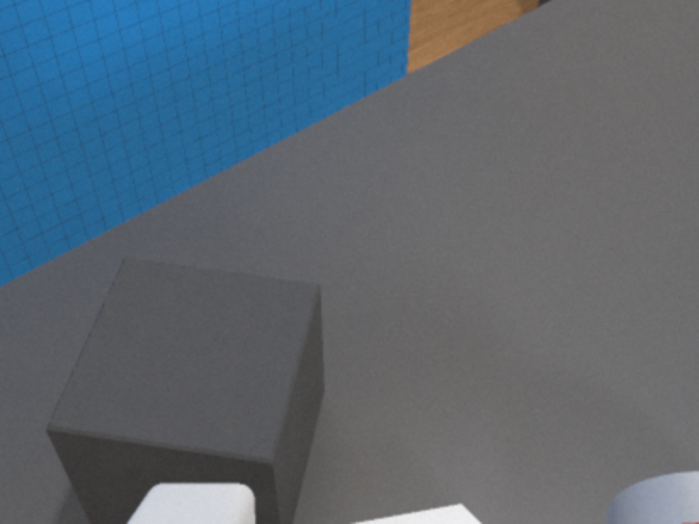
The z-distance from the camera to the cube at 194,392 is 150 mm.
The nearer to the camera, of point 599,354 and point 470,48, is point 599,354.
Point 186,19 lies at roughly 662 mm from the camera.
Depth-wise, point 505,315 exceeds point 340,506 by 28 mm.
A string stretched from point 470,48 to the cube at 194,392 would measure 152 mm.
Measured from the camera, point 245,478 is 147 mm away.
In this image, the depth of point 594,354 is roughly 196 mm.
